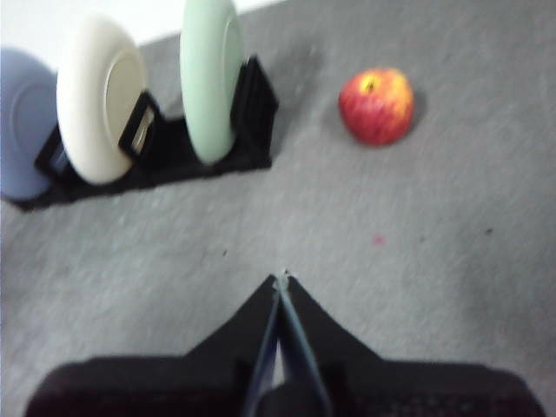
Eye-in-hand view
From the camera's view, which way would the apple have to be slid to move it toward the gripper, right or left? left
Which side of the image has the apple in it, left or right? right
